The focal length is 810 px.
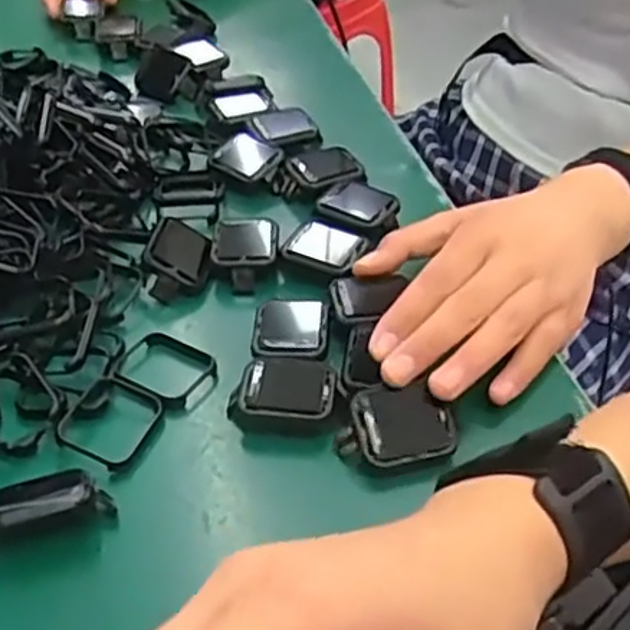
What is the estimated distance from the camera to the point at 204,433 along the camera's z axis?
1.208ft

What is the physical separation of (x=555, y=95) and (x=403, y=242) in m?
0.397

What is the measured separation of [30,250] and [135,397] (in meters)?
0.108

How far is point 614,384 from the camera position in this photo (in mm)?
745

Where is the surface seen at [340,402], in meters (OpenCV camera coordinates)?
(0.011, 0.041, 0.368)

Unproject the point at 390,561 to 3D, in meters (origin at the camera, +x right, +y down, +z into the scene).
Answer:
(0.018, 0.060, 0.192)

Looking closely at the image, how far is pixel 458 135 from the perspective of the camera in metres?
0.856

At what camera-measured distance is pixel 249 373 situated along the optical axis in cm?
37.3

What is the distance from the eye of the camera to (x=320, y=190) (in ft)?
1.628

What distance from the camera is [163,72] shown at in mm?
613

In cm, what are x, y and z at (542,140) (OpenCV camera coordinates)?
(20.5, -15.4, 76.0)

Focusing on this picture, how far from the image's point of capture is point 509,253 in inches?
15.43

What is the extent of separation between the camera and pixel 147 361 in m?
0.411

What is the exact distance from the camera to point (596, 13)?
680 millimetres
